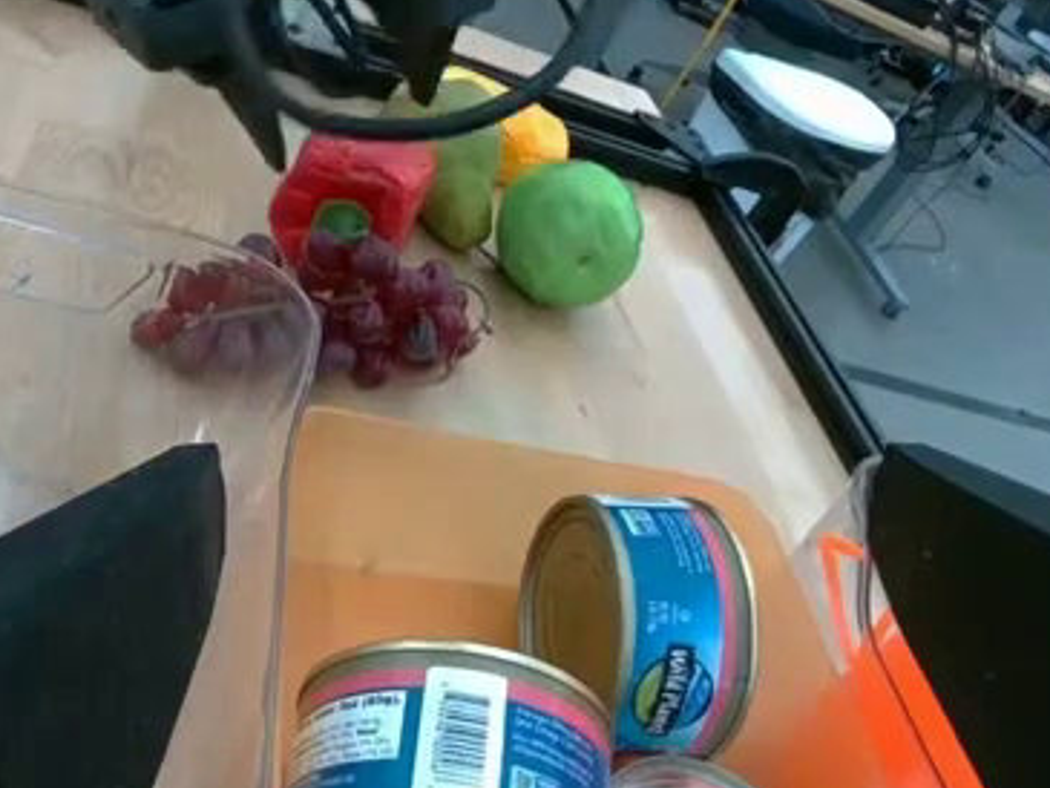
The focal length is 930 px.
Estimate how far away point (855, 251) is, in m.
3.034
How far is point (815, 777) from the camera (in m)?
0.289
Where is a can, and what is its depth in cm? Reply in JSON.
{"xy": [453, 734], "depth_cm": 20.6}
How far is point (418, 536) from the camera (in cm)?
33.3
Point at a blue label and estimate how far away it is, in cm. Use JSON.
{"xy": [663, 706], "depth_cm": 26.6}
